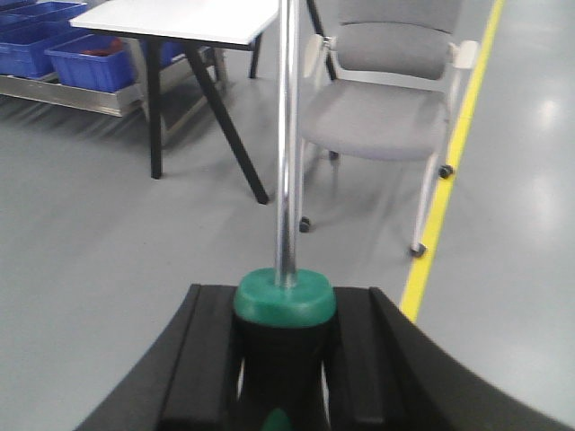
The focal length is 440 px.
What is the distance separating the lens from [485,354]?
1.316 meters

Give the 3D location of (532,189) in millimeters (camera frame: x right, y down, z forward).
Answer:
(999, -44, 1832)

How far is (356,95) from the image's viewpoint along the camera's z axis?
5.295 ft

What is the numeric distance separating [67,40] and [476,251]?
6.849ft

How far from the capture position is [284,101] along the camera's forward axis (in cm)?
10.3

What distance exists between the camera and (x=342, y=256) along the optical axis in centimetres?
163.0

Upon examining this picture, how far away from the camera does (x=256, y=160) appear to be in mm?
2114

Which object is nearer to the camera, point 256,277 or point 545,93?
point 256,277

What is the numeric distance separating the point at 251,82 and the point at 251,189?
3.670 feet

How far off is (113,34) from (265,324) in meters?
1.675

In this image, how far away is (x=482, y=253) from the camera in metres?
1.600

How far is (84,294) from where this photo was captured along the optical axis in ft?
5.193

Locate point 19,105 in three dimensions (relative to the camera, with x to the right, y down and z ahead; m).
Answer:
(-1.612, -0.574, 2.696)

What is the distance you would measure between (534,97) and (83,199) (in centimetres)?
230.6

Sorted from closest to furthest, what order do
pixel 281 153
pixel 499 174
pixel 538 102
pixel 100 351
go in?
pixel 281 153 → pixel 100 351 → pixel 499 174 → pixel 538 102

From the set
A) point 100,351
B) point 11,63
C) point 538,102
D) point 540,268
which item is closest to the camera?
point 100,351

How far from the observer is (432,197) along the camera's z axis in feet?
6.027

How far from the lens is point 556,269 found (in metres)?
1.526

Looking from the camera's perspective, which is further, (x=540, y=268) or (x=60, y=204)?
(x=60, y=204)

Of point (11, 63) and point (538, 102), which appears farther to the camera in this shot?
point (538, 102)

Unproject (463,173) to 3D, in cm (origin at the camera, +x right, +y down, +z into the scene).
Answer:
(76.2, -11.7, 193.9)

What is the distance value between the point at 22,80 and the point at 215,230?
4.039 feet

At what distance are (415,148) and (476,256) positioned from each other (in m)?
0.509
